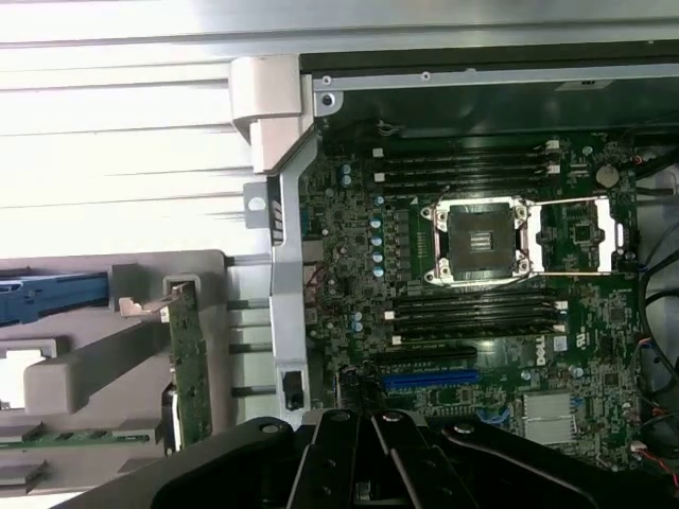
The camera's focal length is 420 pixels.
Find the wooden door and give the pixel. not found
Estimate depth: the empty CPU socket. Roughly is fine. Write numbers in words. thirty-six centimetres
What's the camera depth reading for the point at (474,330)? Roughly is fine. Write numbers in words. thirty-six centimetres
